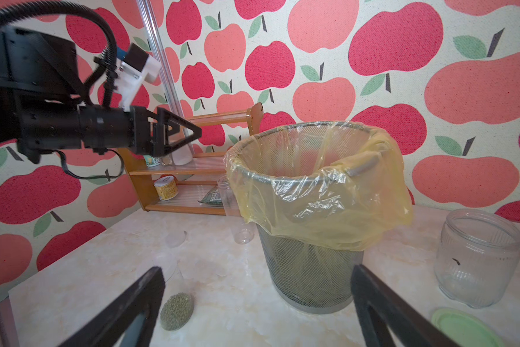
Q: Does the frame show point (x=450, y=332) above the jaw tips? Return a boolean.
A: false
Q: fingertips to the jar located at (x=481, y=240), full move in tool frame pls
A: right by 12.4 in; down by 4.8 in; forward by 5.5 in
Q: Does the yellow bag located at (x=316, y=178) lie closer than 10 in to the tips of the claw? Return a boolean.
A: true
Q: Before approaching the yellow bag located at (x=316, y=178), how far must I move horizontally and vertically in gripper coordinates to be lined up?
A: right by 2.7 in; down by 0.8 in
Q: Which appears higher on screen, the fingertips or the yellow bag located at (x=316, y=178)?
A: the yellow bag located at (x=316, y=178)
